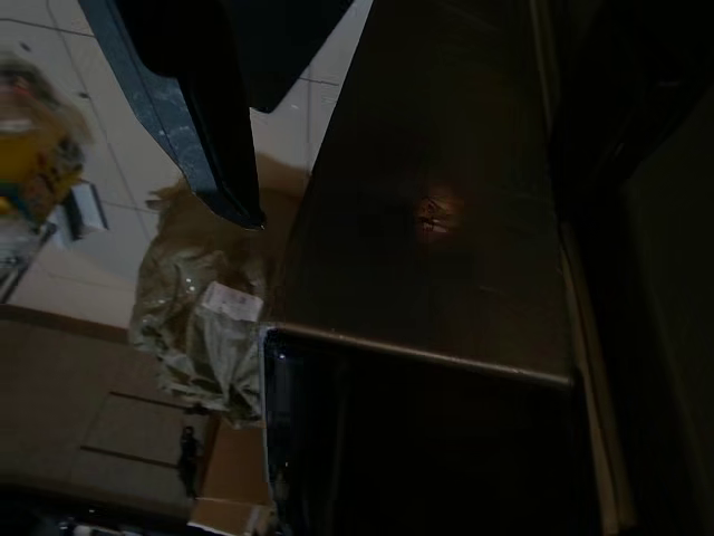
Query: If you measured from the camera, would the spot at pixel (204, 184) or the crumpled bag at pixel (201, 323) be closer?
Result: spot at pixel (204, 184)
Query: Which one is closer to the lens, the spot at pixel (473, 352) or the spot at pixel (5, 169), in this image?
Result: spot at pixel (473, 352)
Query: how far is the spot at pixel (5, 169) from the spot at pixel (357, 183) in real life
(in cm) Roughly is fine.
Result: 108
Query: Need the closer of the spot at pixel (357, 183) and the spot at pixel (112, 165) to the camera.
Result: spot at pixel (357, 183)
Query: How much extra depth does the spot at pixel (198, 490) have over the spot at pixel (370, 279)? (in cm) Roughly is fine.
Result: 94
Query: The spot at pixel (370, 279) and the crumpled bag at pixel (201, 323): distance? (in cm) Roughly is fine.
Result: 92
